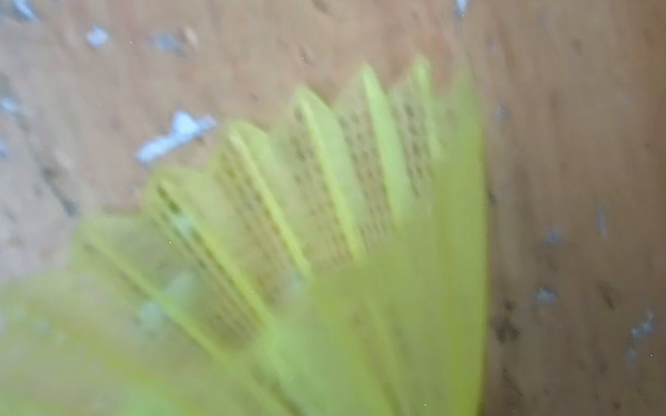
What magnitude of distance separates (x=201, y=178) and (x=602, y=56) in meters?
0.078

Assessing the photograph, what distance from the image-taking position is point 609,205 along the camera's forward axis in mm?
105

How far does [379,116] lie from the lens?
9.8 centimetres

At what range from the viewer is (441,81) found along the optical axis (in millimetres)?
100

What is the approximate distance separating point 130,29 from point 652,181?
3.90 inches

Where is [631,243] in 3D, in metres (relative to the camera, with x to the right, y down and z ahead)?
(0.061, 0.007, 0.105)

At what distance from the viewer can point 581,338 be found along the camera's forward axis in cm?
10.5

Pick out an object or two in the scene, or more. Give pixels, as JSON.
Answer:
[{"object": "loose shuttlecock", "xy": [295, 358]}]

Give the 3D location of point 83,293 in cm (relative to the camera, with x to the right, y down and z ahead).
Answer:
(-3.6, 1.2, 9.4)

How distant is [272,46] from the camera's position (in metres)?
0.098

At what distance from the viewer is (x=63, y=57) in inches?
3.74

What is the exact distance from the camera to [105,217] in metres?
0.096

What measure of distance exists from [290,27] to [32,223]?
0.160ft

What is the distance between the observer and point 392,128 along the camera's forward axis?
0.098 m

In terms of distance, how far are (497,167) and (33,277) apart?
0.077 m
